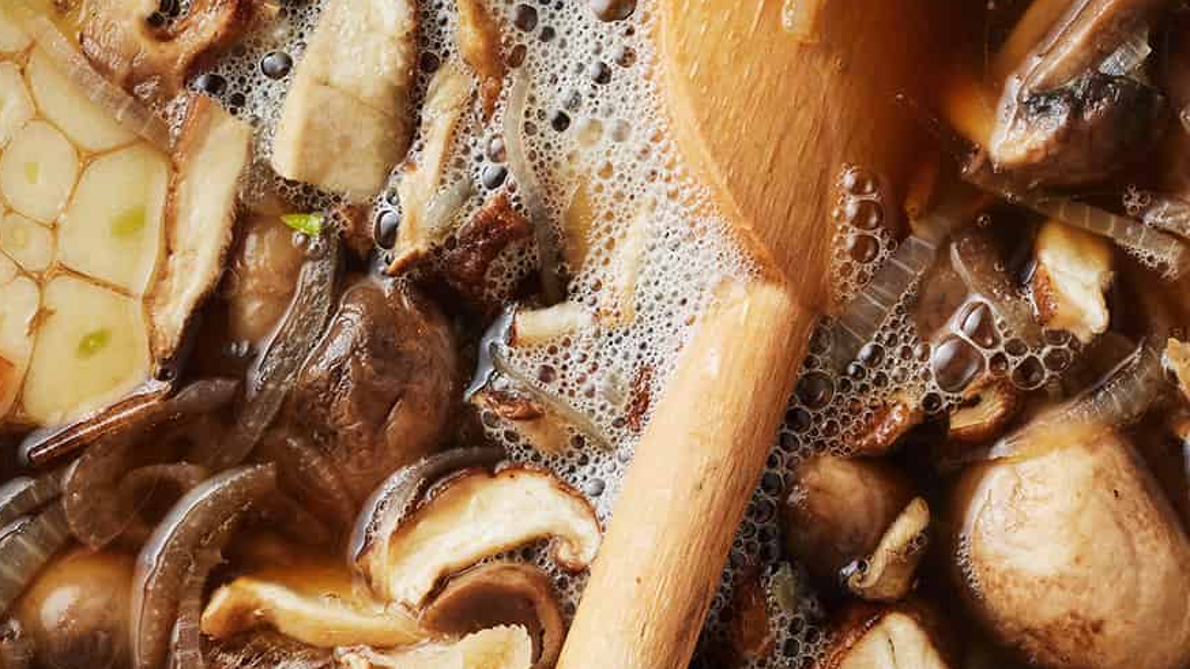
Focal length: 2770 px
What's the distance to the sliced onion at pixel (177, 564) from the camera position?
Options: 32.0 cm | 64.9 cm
32.0 cm
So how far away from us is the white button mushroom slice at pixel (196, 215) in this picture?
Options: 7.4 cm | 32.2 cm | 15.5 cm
32.2 cm
